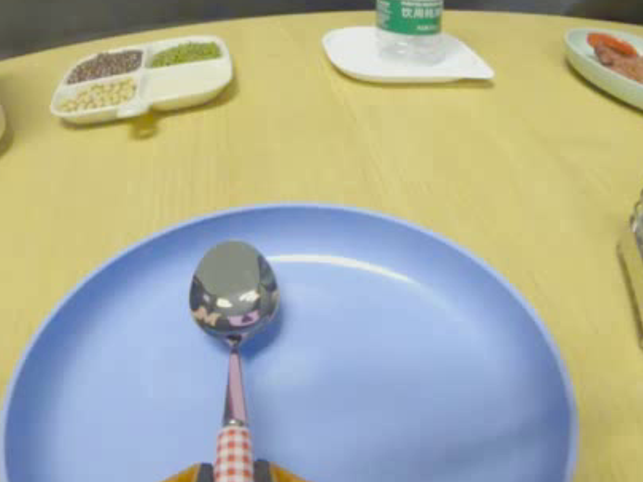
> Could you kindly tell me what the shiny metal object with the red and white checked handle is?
It is a spoon.
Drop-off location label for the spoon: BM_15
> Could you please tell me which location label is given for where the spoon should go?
The spoon should go to the location labelled BM_15.
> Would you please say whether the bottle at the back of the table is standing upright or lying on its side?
The bottle is standing upright.
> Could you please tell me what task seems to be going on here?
The gripper seems to be handling a spoon over a blue plate.
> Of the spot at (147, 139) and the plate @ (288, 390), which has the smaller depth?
The plate @ (288, 390)
